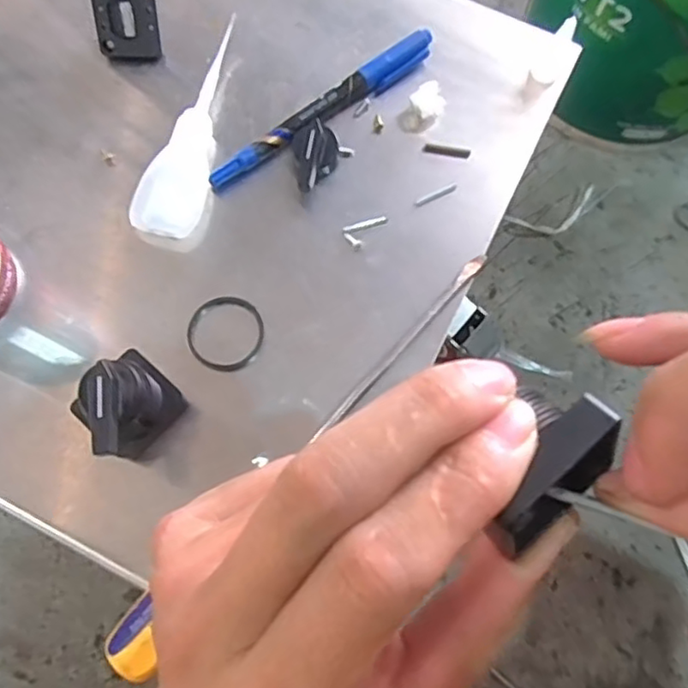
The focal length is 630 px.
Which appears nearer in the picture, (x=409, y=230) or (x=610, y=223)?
(x=409, y=230)

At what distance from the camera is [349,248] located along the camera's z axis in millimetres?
302

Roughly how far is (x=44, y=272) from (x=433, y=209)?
0.617 ft

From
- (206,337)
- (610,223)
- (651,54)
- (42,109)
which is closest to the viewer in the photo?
(206,337)

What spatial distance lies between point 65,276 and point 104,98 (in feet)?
0.33

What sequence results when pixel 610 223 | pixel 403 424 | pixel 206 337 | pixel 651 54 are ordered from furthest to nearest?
1. pixel 610 223
2. pixel 651 54
3. pixel 206 337
4. pixel 403 424

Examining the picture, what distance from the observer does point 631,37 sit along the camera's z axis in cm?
61.1

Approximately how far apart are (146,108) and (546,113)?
206mm

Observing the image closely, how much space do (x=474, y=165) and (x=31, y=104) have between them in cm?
22.8

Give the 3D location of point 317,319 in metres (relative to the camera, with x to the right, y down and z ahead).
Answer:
(-0.012, -0.011, 0.291)

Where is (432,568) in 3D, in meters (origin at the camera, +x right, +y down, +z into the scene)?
(0.016, 0.041, 0.118)

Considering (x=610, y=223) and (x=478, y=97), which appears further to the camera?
(x=610, y=223)

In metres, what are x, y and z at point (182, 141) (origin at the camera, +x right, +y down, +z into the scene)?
(-0.078, -0.098, 0.301)

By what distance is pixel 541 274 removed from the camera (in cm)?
70.9

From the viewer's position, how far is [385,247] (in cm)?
30.4

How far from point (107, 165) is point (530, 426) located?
0.26 metres

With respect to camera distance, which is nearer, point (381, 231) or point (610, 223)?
point (381, 231)

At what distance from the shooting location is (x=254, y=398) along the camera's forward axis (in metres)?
0.28

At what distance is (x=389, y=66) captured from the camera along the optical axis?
0.33 m

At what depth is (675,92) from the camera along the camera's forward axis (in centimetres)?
66.2

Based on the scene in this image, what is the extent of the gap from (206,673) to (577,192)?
0.72 meters

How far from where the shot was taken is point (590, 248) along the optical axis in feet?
2.38

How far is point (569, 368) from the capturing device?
2.194 feet
